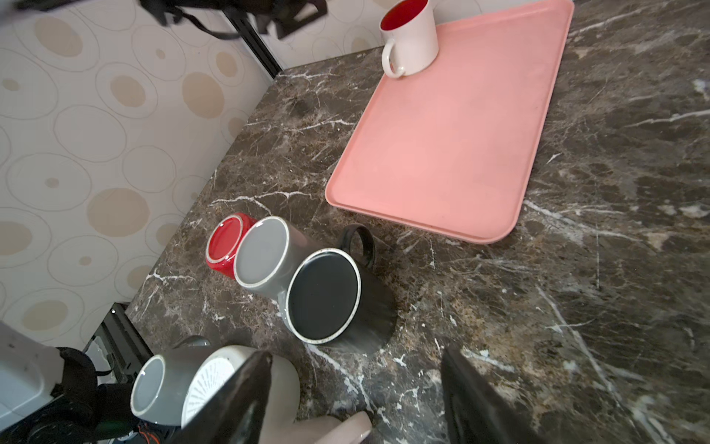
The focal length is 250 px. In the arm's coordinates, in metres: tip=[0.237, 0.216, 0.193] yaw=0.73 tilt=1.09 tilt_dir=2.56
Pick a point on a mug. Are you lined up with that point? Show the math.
Mug: pixel (408, 26)
Spot straight below the gripper: (440, 376)
Offset right in the image ~ 0.050 m, ignoring height (the point only appears left of the landing spot because of the viewpoint)
Offset up in the image ~ 0.426 m
Image right, in the arm's axes = (cos(yaw), sin(yaw)) = (cos(0.73), sin(0.73)) = (0.745, 0.667)
Image up, in the arm's axes = (-sin(yaw), cos(yaw)) = (-0.667, 0.745)
Move = offset right * image right + offset up * image up = 0.050 * (0.745, 0.667) + 0.426 * (-0.667, 0.745) = (-0.247, 0.351) m
New position = tip + move = (0.237, 0.216) + (-0.247, 0.351) = (-0.010, 0.567) m
Distance to move = sqrt((-0.247)**2 + 0.351**2) = 0.429 m
Lined up (within 0.02 m)? 0.429 >= 0.02, so no
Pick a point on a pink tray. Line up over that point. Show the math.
Pink tray: pixel (435, 167)
Spot straight below the gripper: (440, 376)
Offset right in the image ~ 0.038 m, ignoring height (the point only appears left of the landing spot because of the viewpoint)
Offset up in the image ~ 0.229 m
Image right, in the arm's axes = (cos(yaw), sin(yaw)) = (cos(0.73), sin(0.73)) = (0.745, 0.667)
Image up, in the arm's axes = (-sin(yaw), cos(yaw)) = (-0.667, 0.745)
Move = offset right * image right + offset up * image up = 0.038 * (0.745, 0.667) + 0.229 * (-0.667, 0.745) = (-0.124, 0.196) m
New position = tip + move = (0.237, 0.216) + (-0.124, 0.196) = (0.113, 0.412) m
Distance to move = sqrt((-0.124)**2 + 0.196**2) = 0.232 m
Already lined up (within 0.02 m)? 0.232 >= 0.02, so no
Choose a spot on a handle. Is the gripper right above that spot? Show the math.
Handle: pixel (390, 42)
Spot straight below the gripper: (440, 376)
Offset right in the image ~ 0.019 m, ignoring height (the point only appears left of the landing spot because of the viewpoint)
Offset up in the image ~ 0.430 m
Image right, in the arm's axes = (cos(yaw), sin(yaw)) = (cos(0.73), sin(0.73)) = (0.745, 0.667)
Image up, in the arm's axes = (-sin(yaw), cos(yaw)) = (-0.667, 0.745)
Move = offset right * image right + offset up * image up = 0.019 * (0.745, 0.667) + 0.430 * (-0.667, 0.745) = (-0.273, 0.333) m
New position = tip + move = (0.237, 0.216) + (-0.273, 0.333) = (-0.036, 0.549) m
Distance to move = sqrt((-0.273)**2 + 0.333**2) = 0.431 m
Lined up (within 0.02 m)? 0.431 >= 0.02, so no
